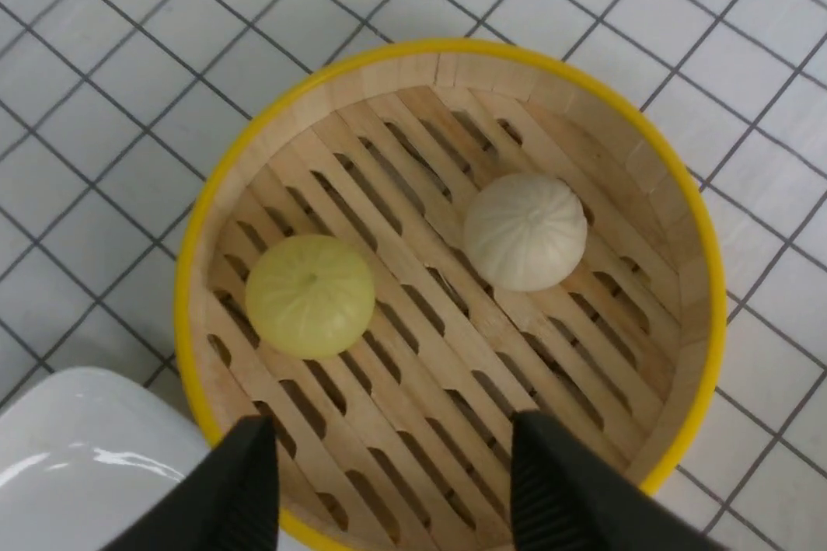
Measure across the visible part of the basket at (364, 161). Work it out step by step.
Physical size ≈ 22.3 cm
Opposite edges: (176, 295), (724, 295)
Size in the image = 724 - 176 = 548 px
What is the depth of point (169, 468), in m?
0.336
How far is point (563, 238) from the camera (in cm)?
28.3
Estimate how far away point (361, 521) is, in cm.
30.2
